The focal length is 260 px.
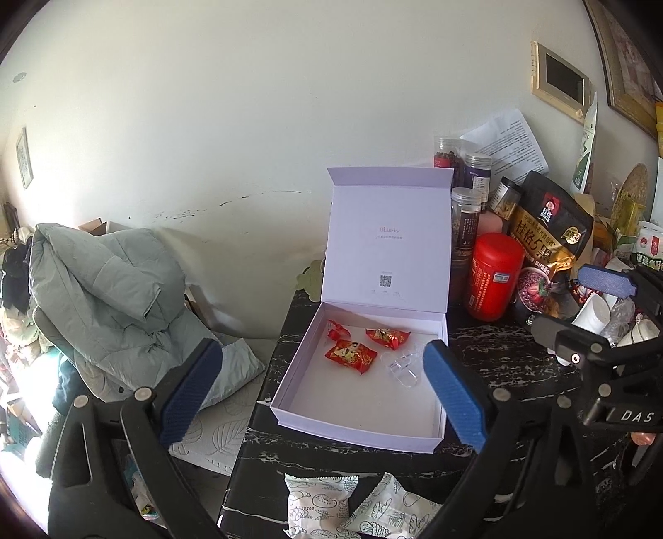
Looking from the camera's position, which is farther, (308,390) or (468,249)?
(468,249)

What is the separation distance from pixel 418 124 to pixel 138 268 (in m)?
0.844

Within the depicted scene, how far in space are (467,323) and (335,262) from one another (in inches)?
11.37

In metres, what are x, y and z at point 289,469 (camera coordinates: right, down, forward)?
(-0.045, 0.272, 0.257)

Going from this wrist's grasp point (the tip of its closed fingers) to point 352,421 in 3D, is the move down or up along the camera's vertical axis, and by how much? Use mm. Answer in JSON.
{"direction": "down", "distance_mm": 186}

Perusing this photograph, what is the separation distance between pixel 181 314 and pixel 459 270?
84.9cm

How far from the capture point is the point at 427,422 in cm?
28.9

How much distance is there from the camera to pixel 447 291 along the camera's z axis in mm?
395

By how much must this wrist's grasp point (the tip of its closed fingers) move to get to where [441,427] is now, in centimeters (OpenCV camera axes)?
(14.5, 16.4, 11.2)

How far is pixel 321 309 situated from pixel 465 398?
392mm

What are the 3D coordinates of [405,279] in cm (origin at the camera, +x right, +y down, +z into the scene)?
(13.9, 2.3, 42.0)

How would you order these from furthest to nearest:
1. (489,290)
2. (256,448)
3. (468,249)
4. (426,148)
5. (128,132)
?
(128,132) > (426,148) > (468,249) > (489,290) > (256,448)

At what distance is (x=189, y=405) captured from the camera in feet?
0.242

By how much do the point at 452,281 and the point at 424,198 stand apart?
16.9 centimetres

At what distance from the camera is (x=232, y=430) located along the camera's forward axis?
55.3 cm

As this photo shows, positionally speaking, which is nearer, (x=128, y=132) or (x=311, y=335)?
(x=311, y=335)

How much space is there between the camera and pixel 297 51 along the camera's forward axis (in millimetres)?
406

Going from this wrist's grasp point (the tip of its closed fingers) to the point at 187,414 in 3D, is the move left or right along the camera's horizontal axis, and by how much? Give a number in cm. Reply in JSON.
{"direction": "left", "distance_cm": 4.9}

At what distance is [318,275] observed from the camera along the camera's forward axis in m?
0.631

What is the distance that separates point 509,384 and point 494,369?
4.0 centimetres

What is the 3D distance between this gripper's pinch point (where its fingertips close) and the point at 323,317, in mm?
336

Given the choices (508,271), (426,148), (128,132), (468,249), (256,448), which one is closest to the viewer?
(256,448)

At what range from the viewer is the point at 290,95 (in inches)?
18.44

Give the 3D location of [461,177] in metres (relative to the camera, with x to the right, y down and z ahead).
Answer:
(0.283, -0.181, 0.445)

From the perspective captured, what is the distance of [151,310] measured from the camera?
0.617 metres

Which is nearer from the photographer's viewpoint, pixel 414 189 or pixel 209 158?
pixel 414 189

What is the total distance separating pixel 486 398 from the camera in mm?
64
